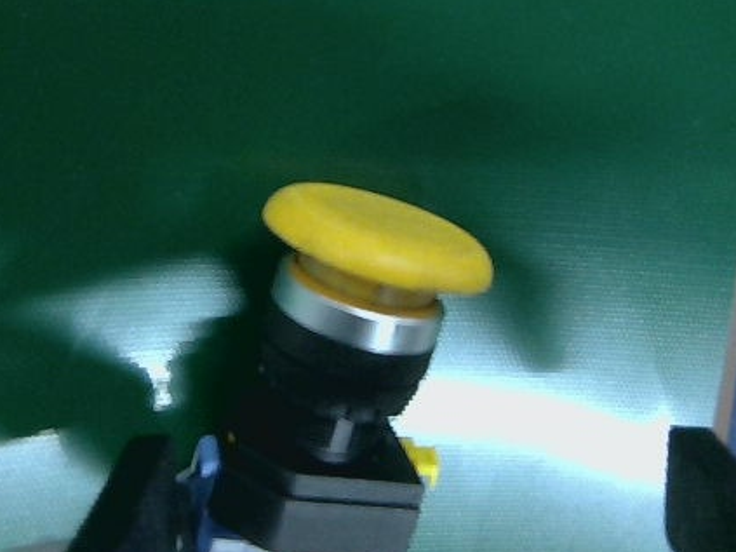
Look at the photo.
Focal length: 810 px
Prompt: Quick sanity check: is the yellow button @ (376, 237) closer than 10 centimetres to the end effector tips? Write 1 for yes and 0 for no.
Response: 1

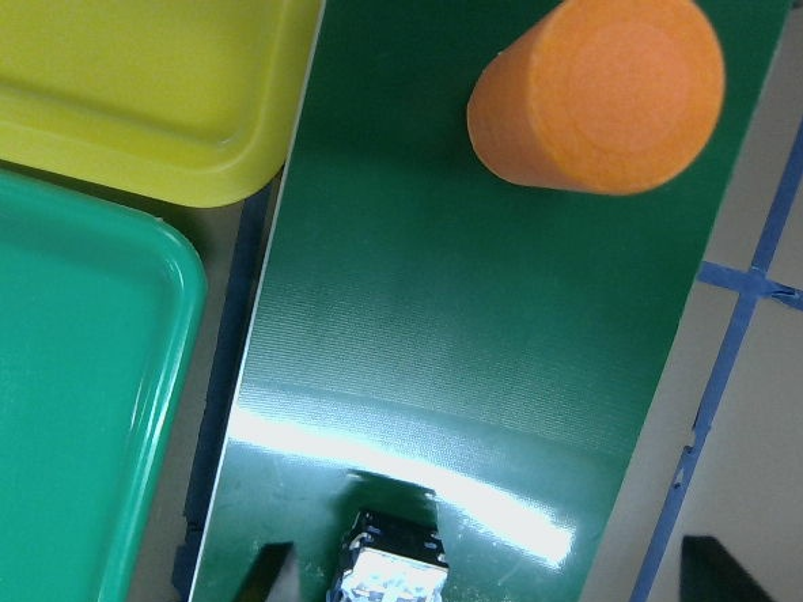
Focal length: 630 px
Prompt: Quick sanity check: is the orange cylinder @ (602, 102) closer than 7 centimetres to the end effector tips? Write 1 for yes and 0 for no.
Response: 0

